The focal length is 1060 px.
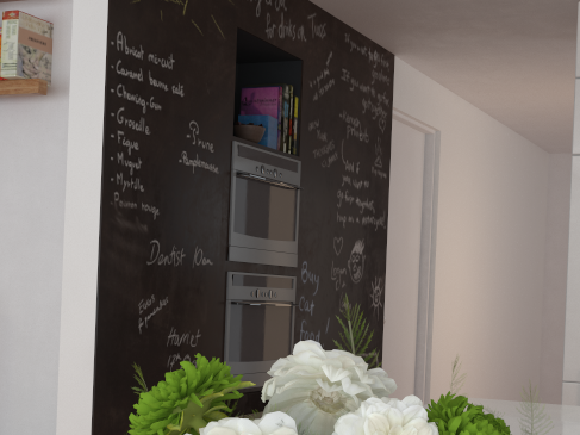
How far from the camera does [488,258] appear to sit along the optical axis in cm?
734

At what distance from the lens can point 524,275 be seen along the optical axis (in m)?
8.25

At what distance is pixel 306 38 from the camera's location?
4.71 meters

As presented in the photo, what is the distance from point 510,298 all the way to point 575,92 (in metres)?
3.82

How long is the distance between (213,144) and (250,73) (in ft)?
2.89

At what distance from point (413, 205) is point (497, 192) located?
4.85 ft

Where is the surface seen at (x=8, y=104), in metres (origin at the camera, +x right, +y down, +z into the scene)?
(-1.11, -0.44, 4.31)

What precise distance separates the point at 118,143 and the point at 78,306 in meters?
0.54

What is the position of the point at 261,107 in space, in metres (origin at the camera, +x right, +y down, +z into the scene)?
(-0.12, -0.46, 4.58)

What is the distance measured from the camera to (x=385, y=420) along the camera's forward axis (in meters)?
0.63

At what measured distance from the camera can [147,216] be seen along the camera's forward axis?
361 cm

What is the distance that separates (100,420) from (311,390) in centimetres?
280

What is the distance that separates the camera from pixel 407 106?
5.86 meters

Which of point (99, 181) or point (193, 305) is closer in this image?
point (99, 181)

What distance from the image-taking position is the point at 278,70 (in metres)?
4.73

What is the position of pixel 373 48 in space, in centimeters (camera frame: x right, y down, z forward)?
(42, -85, 539)

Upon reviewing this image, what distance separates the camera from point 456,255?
6.68 metres

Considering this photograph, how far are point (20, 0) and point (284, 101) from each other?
1124mm

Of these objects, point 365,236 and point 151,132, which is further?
point 365,236

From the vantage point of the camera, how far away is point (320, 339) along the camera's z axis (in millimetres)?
4857

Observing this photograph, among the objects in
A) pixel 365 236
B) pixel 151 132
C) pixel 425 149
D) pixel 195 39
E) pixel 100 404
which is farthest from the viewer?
pixel 425 149

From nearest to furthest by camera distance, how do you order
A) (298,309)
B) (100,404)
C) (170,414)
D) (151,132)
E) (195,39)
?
(170,414) < (100,404) < (151,132) < (195,39) < (298,309)

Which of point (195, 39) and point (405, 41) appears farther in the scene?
point (405, 41)
